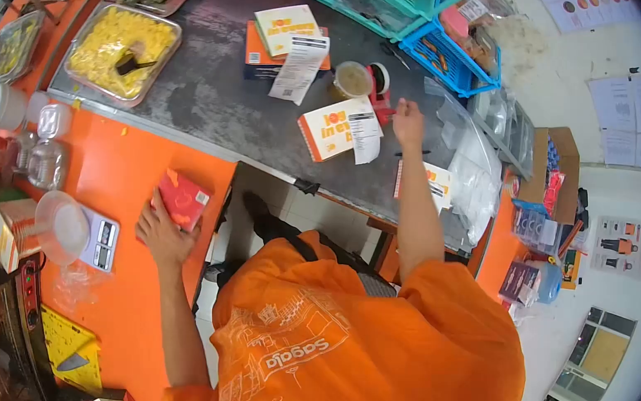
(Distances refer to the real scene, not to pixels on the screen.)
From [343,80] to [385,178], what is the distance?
287mm

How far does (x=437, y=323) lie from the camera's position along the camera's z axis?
0.714ft

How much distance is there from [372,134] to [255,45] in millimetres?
329

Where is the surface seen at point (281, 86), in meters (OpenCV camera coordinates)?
(-0.078, -0.237, 0.485)

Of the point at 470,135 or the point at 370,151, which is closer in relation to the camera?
the point at 370,151

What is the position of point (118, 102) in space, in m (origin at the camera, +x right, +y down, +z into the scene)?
(-0.461, -0.233, 0.419)

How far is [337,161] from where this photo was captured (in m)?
0.634

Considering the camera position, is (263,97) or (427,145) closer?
(263,97)

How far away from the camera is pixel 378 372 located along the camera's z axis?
0.191m

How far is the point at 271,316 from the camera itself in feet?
1.118

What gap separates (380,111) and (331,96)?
125mm

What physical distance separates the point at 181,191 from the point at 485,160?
90.8 cm

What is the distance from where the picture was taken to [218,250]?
4.228 ft

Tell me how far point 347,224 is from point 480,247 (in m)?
0.754

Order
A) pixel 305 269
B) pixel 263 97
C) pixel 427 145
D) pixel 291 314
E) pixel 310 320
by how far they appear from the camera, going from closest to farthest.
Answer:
1. pixel 310 320
2. pixel 291 314
3. pixel 305 269
4. pixel 263 97
5. pixel 427 145

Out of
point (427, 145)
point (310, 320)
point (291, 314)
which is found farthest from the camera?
point (427, 145)

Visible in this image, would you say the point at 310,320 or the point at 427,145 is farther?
the point at 427,145

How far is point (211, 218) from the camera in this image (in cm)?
52.5

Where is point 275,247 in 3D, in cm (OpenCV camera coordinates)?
(-10.0, 10.7, 56.4)

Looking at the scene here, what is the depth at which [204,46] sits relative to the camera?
0.494 m

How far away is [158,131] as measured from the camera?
0.481m

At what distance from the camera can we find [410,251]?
1.341 ft

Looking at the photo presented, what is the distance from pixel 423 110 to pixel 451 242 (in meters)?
0.452
